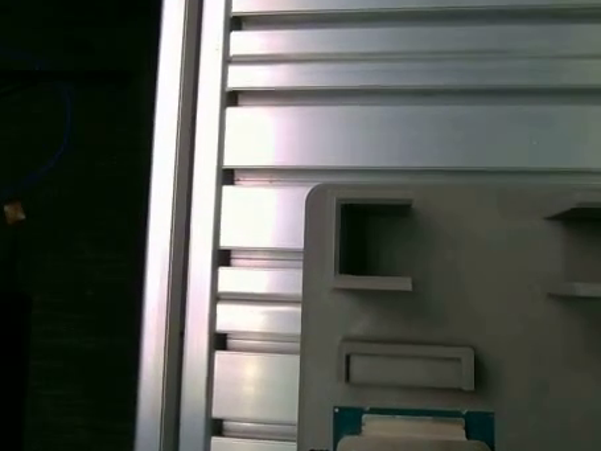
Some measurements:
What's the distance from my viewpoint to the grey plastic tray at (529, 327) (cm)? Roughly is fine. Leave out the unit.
23
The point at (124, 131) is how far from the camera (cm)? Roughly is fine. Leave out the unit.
119
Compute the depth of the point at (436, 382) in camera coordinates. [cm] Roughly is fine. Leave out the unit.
23
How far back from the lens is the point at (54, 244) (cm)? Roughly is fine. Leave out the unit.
119
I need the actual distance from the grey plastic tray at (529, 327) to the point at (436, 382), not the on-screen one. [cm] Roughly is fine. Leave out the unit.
5
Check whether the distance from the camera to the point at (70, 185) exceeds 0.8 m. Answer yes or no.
yes
